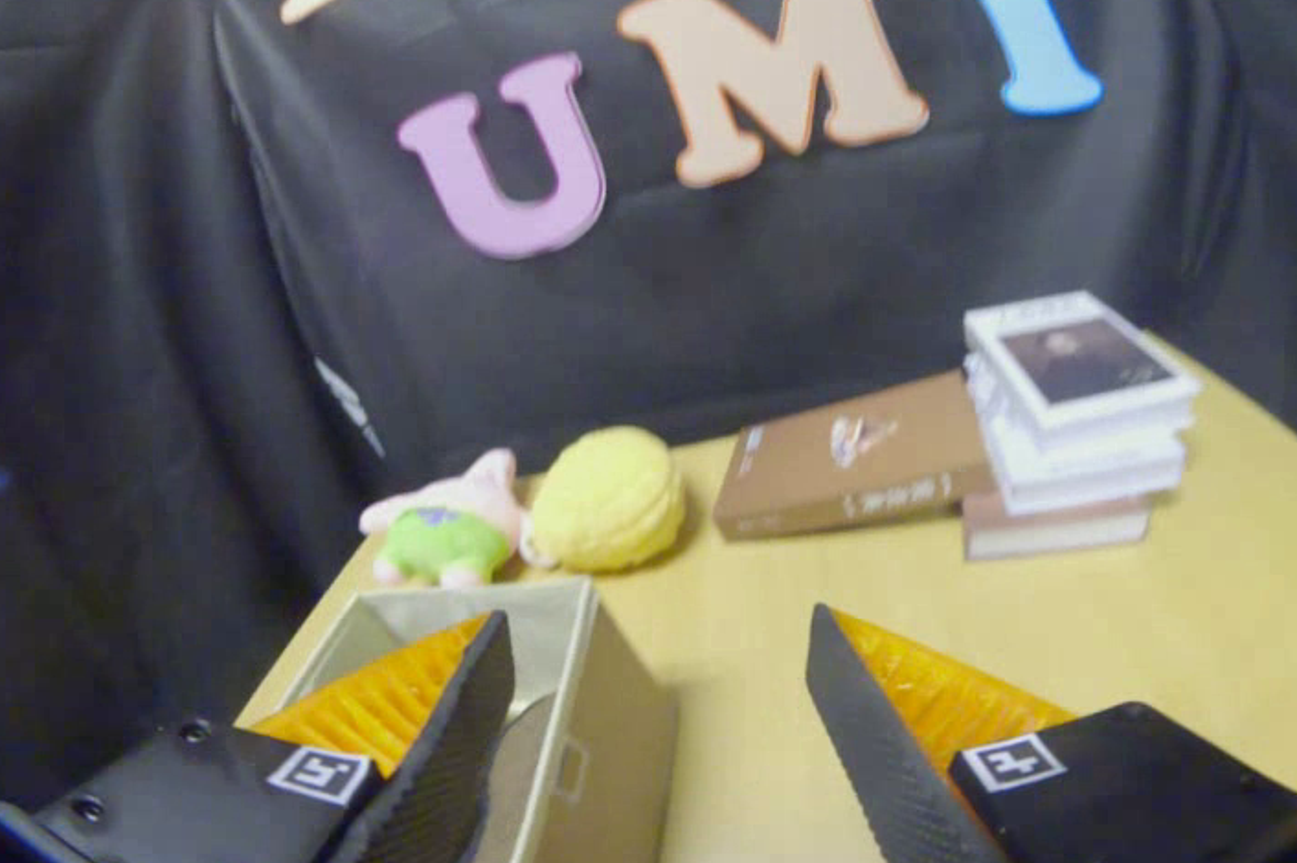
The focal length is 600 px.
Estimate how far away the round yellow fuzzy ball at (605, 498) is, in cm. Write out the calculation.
True size ≈ 14.7 cm
Edges: (535, 498), (684, 498)
Size in pixels = 684 − 535 = 149 px
Depth = focal length × true size / size in pixels = 600 × 14.7 / 149 = 59.2 cm
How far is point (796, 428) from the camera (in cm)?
67.5
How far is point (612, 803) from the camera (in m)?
0.259
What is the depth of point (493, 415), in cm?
103.1
